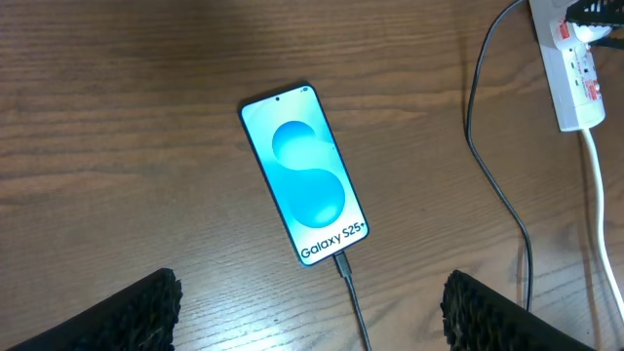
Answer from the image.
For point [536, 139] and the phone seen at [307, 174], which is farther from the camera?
Point [536, 139].
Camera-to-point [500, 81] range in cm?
Roughly 38.5 centimeters.
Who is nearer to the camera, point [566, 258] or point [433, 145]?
Point [433, 145].
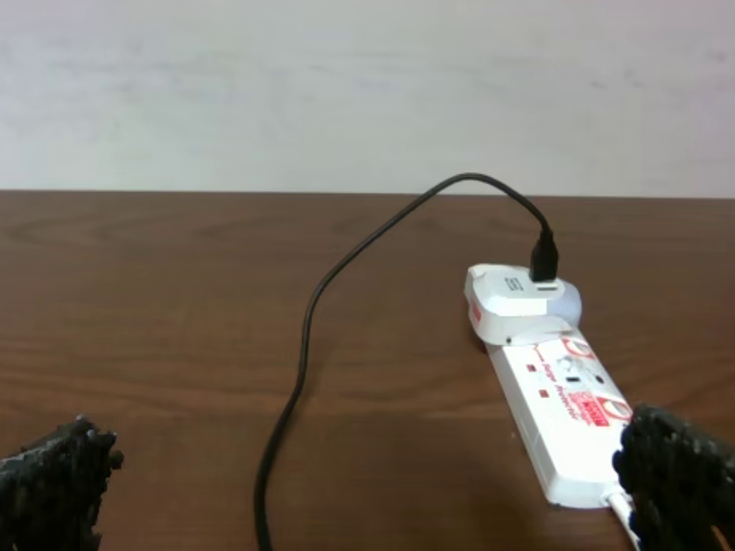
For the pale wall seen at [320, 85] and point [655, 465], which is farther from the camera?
The pale wall seen at [320, 85].
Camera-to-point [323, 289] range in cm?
Roughly 41.3 centimeters.
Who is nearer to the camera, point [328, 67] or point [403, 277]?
Point [403, 277].
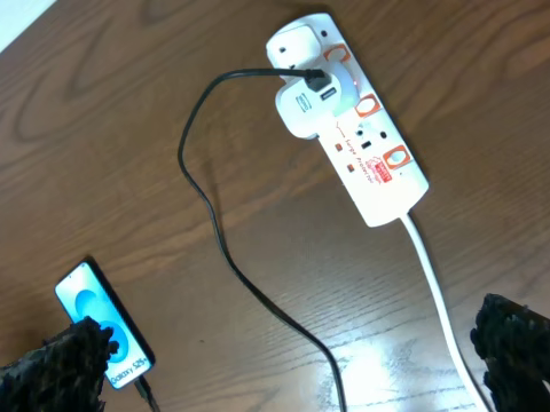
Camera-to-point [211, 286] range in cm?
Roughly 42.3 centimeters.
